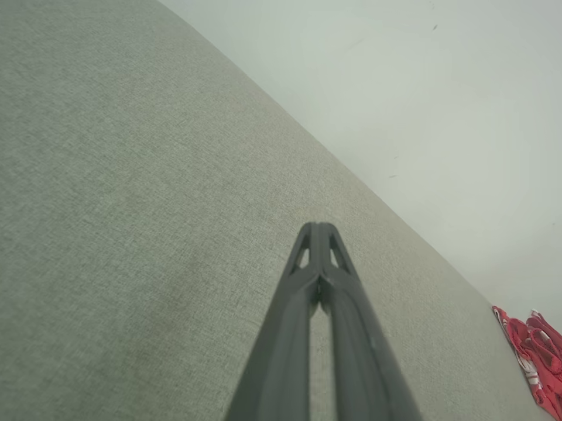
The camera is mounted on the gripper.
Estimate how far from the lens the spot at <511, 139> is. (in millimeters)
About 561 millimeters.
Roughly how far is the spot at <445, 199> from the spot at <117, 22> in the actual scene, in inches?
About 27.3 inches.
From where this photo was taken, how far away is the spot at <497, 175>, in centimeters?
About 60.6 centimeters.
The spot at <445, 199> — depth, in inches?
About 26.1 inches.
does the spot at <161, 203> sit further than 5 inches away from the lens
Yep.
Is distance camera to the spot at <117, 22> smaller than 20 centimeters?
Nope.
